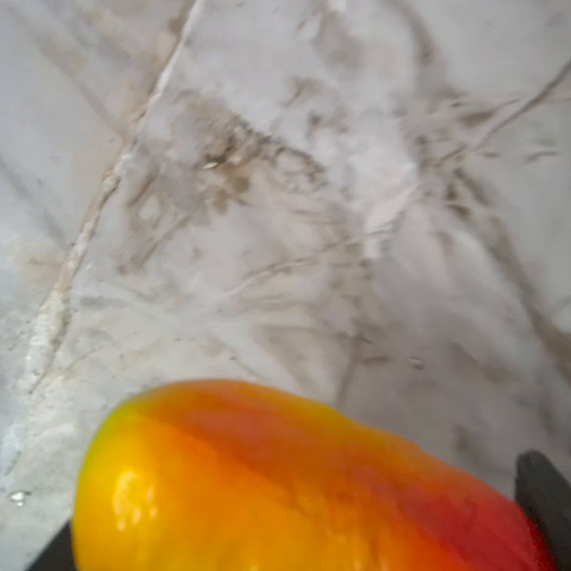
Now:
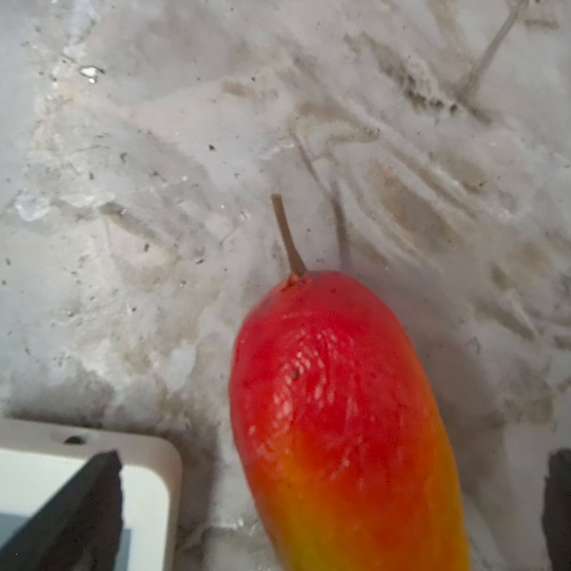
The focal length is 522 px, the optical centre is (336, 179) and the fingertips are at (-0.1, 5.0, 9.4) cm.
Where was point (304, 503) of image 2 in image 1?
out of view
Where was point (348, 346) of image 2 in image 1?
out of view
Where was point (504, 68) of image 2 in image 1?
[356, 403]
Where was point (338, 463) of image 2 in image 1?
out of view
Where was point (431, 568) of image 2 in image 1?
out of view
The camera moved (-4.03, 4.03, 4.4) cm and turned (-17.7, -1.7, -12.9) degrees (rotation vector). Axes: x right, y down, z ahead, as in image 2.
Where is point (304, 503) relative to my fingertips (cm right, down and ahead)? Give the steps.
Same point in image 1: out of view, so can't triangulate
Estimated depth ~ 9.7 cm
Right of the camera ~ -0.6 cm
Down from the camera ~ 5.6 cm
Offset = (right, down, depth) - fingertips = (-0.6, 5.6, 9.7) - (-0.1, 5.0, 9.4) = (-0.5, 0.6, 0.3) cm
Is that point where the fingertips would close? yes
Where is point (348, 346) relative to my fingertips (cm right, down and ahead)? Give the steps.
Same point in image 1: out of view, so can't triangulate
Estimated depth ~ 10.1 cm
Right of the camera ~ 0.2 cm
Down from the camera ~ 3.0 cm
Offset = (right, down, depth) - fingertips = (0.2, 3.0, 10.1) - (-0.1, 5.0, 9.4) = (0.3, -2.0, 0.7) cm
Is that point where the fingertips would close? maybe
